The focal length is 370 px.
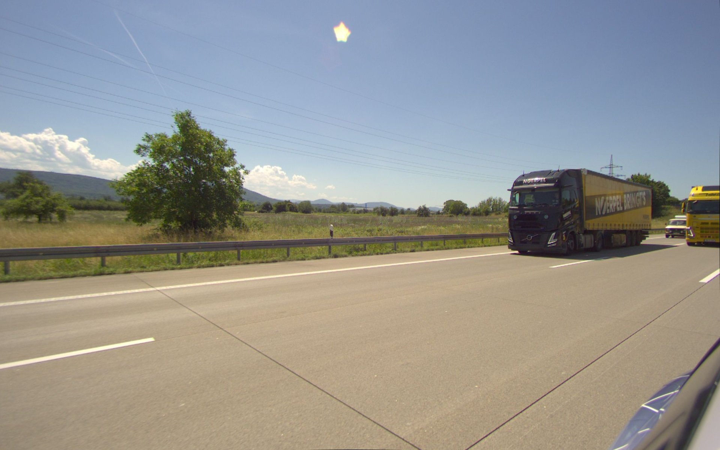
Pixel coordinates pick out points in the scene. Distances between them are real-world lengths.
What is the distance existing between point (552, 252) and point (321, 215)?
197ft

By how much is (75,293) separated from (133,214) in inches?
700

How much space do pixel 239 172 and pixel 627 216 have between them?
25728 millimetres

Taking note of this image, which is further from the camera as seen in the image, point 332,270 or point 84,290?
point 332,270

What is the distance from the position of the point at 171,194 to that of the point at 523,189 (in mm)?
20804

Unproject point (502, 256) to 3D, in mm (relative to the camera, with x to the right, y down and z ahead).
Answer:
(6076, 1416, 15330)

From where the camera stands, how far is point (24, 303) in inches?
256

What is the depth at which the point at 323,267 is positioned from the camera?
11.7 metres

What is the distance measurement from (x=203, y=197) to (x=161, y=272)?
1504 cm

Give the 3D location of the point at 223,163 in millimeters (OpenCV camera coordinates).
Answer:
(-8318, -3471, 23526)

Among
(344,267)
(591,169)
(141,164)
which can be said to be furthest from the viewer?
(141,164)

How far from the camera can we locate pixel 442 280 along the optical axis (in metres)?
9.10

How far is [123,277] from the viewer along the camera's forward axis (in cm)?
957

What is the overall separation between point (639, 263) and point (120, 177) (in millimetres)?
25511

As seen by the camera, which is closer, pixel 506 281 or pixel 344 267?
pixel 506 281

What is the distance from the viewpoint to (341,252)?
17696 millimetres

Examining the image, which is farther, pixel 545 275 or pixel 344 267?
pixel 344 267

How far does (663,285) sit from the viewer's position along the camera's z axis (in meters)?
8.52

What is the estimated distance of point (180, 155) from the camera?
21.9 meters

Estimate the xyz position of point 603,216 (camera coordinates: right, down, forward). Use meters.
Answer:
(12.67, -0.18, 19.02)

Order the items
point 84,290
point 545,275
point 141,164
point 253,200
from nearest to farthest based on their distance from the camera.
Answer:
point 84,290 < point 545,275 < point 141,164 < point 253,200

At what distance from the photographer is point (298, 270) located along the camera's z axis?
10.8m

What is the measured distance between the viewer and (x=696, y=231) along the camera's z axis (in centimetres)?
2440
